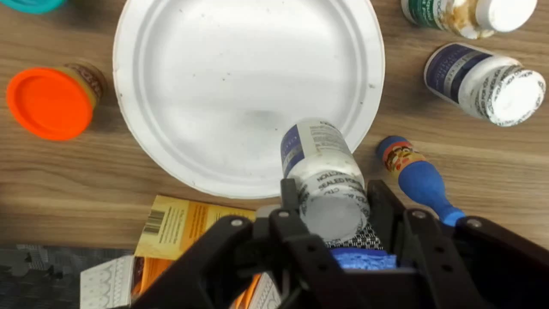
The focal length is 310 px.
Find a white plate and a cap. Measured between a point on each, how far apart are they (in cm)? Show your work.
White plate: pixel (235, 67), depth ≈ 26.8 cm
Cap: pixel (46, 97), depth ≈ 21.6 cm
Gap in the image plane ≈ 12.8 cm
Depth gap = 26.8 − 21.6 = 5.2 cm
Total distance = √(gap in the image plane² + depth gap²) = √(12.8² + 5.2²) = 13.8 cm
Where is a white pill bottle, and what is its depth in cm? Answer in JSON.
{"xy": [319, 163], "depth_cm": 17.1}
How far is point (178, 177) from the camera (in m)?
0.293
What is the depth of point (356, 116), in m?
0.283
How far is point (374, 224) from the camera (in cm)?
15.7
